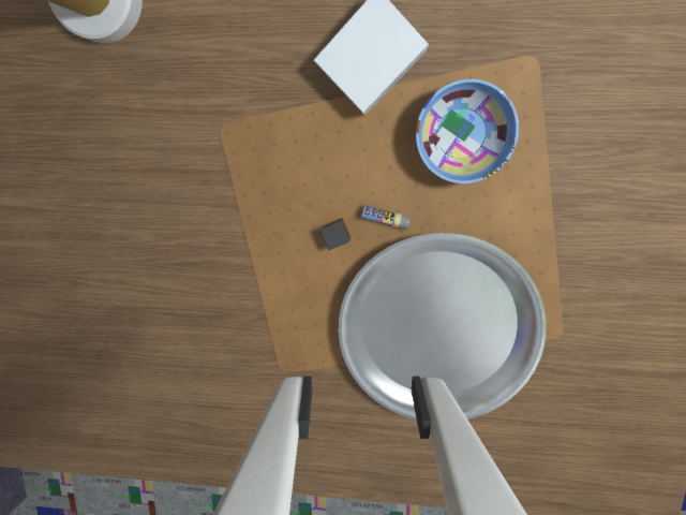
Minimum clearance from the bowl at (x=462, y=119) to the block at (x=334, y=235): 10 centimetres
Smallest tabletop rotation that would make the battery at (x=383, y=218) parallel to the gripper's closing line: 13°
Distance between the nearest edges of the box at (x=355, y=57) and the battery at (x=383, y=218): 9 centimetres
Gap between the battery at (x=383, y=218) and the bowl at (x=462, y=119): 6 centimetres
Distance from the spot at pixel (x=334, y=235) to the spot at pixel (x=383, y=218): 5 centimetres
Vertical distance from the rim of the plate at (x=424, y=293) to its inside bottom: 2 centimetres
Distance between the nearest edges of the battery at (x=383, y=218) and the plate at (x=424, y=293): 1 centimetre
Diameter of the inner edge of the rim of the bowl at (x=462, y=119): 9 centimetres
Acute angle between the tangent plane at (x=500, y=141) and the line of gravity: 33°
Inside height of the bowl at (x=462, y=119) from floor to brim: 4 centimetres
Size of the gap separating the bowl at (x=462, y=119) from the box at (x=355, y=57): 3 centimetres
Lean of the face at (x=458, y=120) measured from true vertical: 90°
